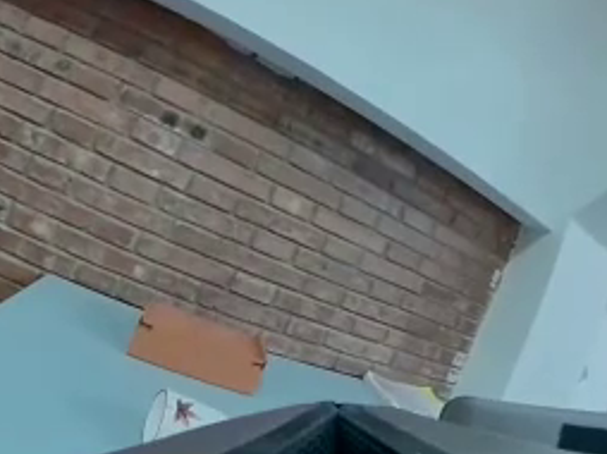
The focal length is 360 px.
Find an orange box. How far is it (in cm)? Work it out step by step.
Pixel: (197, 342)
Edge pixels: (139, 326), (261, 369)
Apparent size = sqrt((261 - 139)^2 + (369 - 326)^2) = 129 px
Real size ≈ 22.7 cm
Distance from the camera = focal length * real size / apparent size = 360 * 22.7 / 129 = 63.3 cm
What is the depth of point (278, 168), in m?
0.87
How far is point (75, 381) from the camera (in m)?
0.42
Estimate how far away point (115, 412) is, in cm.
41.2
